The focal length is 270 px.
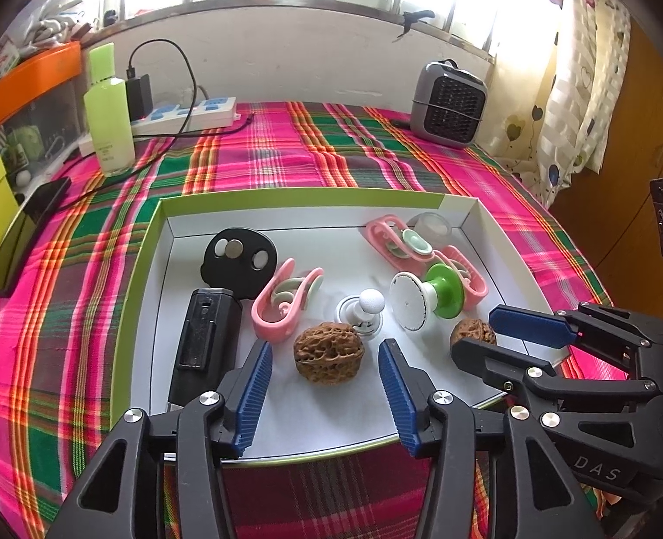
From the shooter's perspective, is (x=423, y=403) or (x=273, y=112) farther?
(x=273, y=112)

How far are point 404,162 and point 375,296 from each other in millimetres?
227

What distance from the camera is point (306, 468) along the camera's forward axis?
0.318 ft

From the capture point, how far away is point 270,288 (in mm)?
136

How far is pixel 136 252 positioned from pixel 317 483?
0.598 feet

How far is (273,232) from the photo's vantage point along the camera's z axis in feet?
0.60

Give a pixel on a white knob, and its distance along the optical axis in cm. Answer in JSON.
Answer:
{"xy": [366, 306], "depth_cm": 12.1}

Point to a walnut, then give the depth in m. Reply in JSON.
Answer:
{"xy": [328, 354], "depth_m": 0.110}

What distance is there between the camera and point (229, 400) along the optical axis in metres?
0.07

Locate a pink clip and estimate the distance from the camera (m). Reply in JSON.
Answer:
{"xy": [281, 306], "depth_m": 0.130}

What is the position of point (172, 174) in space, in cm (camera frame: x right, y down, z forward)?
(-15.5, -9.5, 21.9)

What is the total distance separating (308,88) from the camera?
46.2cm

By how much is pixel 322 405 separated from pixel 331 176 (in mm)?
201

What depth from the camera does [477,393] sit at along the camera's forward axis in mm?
128

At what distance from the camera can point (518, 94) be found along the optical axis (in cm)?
43.8

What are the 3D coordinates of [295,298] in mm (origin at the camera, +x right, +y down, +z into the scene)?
(-18, 14, 132)

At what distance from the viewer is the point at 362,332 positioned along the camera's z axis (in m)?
0.13

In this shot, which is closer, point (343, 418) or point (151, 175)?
point (343, 418)

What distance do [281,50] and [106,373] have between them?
1.834ft

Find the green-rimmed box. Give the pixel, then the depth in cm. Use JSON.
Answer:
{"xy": [281, 195], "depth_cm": 16.5}

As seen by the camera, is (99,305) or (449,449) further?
(99,305)
